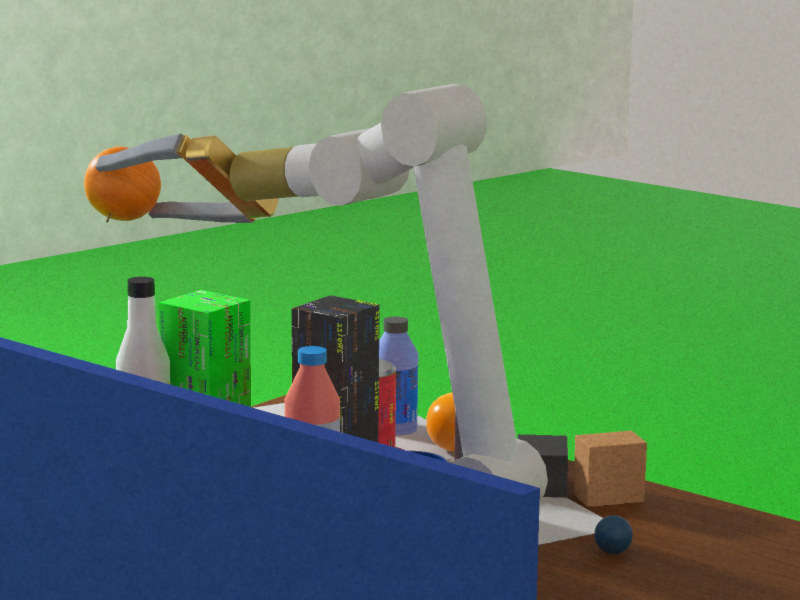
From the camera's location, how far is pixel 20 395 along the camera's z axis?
1719mm

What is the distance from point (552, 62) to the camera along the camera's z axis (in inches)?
296.30

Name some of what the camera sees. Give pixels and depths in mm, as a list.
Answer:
- ball [613, 534]: 2080 mm

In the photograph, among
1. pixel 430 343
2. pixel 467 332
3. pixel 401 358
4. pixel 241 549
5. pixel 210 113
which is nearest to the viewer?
pixel 241 549

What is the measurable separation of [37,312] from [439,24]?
2.157 m

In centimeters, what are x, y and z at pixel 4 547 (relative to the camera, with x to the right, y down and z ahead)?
(-34.5, 21.6, 177.4)

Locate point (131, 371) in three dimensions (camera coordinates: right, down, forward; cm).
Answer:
(-29.7, 7.9, 225.0)

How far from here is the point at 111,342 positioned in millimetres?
5273

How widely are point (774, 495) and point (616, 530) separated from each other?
2.216 m

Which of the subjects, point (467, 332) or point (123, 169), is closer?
point (467, 332)

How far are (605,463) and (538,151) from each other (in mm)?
5402

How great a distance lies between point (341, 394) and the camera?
87.21 inches

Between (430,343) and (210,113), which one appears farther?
(210,113)

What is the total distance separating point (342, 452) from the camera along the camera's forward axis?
1.490 metres

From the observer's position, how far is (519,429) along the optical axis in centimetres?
462.0

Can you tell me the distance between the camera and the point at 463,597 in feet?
4.727

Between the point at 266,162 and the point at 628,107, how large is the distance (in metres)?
6.071

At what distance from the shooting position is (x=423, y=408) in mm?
4762
